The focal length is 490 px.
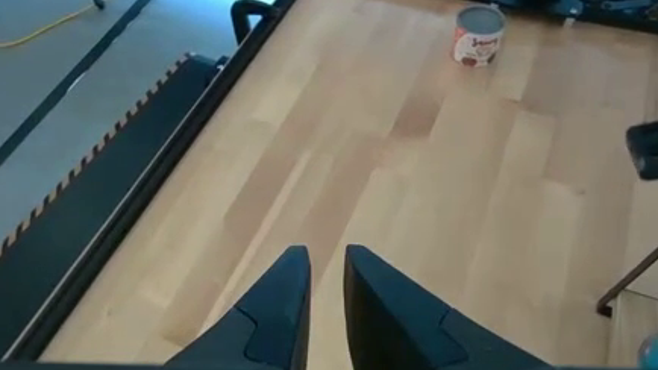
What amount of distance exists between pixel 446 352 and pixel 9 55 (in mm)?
2629

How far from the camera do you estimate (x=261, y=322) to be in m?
0.068

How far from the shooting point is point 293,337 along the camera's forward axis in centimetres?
6.5

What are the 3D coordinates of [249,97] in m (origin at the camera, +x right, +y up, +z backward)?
(-0.117, 0.127, -0.706)

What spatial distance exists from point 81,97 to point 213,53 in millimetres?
585

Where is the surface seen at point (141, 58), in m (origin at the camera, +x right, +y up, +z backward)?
(-0.823, 0.556, -2.071)

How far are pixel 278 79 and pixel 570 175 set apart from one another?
0.405 m

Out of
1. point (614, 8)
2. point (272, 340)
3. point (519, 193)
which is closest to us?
point (272, 340)

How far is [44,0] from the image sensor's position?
2356 mm

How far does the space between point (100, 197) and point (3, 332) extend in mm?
515

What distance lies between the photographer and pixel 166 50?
2.090 m

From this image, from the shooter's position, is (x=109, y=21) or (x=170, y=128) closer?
(x=170, y=128)

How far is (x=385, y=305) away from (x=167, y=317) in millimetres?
502

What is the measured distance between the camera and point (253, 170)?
63.2cm

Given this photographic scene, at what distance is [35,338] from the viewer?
50.2 cm

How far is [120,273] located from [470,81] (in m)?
0.528

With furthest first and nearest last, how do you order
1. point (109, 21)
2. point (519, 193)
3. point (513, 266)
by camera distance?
point (109, 21)
point (519, 193)
point (513, 266)

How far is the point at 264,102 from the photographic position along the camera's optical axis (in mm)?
699

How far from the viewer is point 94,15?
226.2 cm

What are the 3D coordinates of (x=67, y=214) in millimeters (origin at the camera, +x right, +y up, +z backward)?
(-906, -103, -1610)

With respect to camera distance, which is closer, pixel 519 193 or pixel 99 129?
pixel 519 193

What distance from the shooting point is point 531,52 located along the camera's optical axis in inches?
28.87
